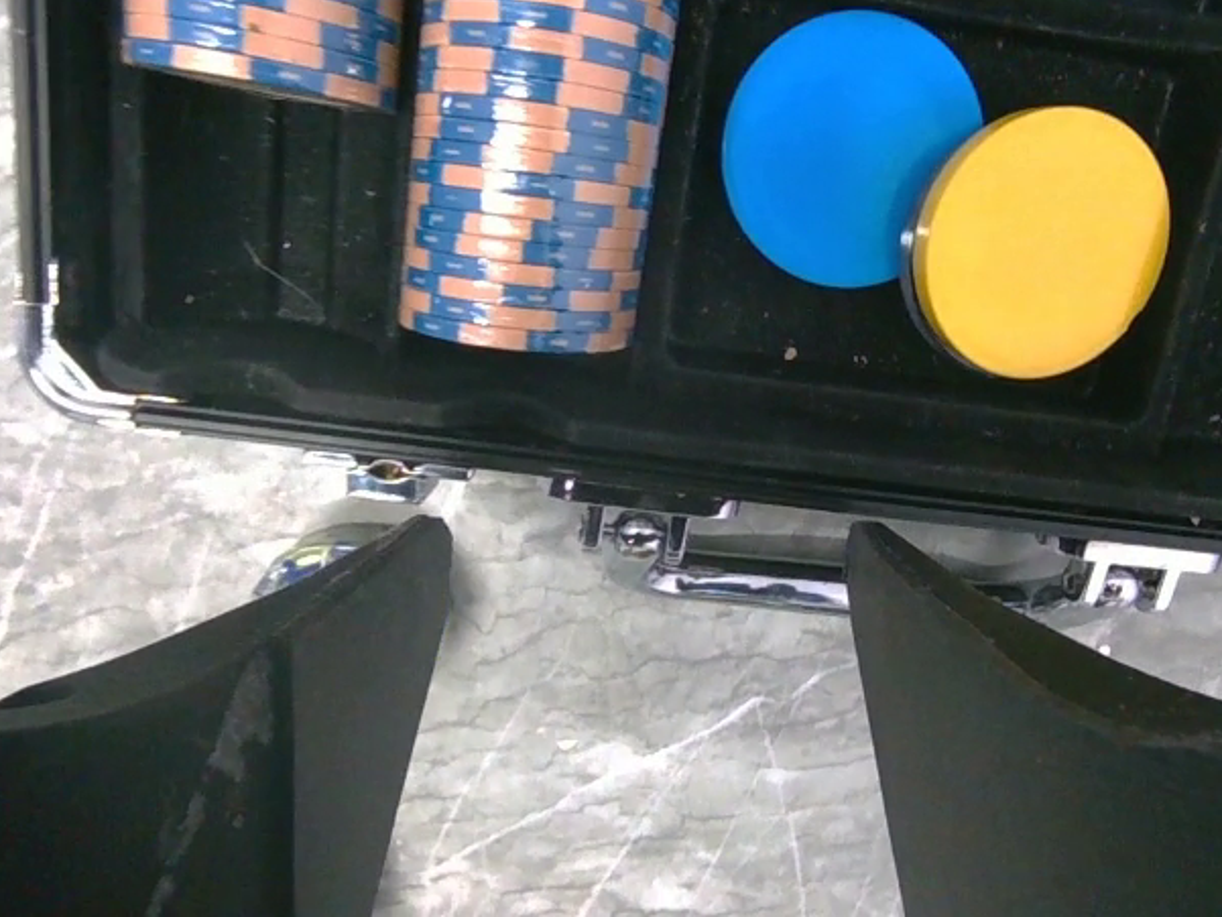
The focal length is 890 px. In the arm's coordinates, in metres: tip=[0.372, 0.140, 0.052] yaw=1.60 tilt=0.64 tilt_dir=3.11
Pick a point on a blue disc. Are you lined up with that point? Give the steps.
Blue disc: pixel (854, 112)
Spot straight below the gripper: (642, 523)
Offset right in the image ≈ 0.039 m
Offset up in the image ≈ 0.071 m
Image right, in the arm's axes = (cos(yaw), sin(yaw)) = (cos(1.60), sin(1.60)) = (-0.029, 1.000)
Image up, in the arm's axes = (-sin(yaw), cos(yaw)) = (-1.000, -0.029)
Move = offset right · image right + offset up · image up = 0.039 · (-0.029, 1.000) + 0.071 · (-1.000, -0.029) = (-0.072, 0.037) m
Target = tip + move = (0.372, 0.140) + (-0.072, 0.037) = (0.300, 0.177) m
Length of the move = √((-0.072)² + 0.037²) = 0.081 m
Lined up (within 0.02 m)? 0.081 ≥ 0.02, so no
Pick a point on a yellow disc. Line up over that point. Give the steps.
Yellow disc: pixel (1040, 236)
Spot straight below the gripper: (642, 523)
Offset right in the image ≈ 0.072 m
Offset up in the image ≈ 0.049 m
Image right, in the arm's axes = (cos(yaw), sin(yaw)) = (cos(1.60), sin(1.60)) = (-0.029, 1.000)
Image up, in the arm's axes = (-sin(yaw), cos(yaw)) = (-1.000, -0.029)
Move = offset right · image right + offset up · image up = 0.072 · (-0.029, 1.000) + 0.049 · (-1.000, -0.029) = (-0.051, 0.071) m
Target = tip + move = (0.372, 0.140) + (-0.051, 0.071) = (0.321, 0.211) m
Length of the move = √((-0.051)² + 0.071²) = 0.087 m
Lined up before the move (within 0.02 m)? 0.087 ≥ 0.02, so no
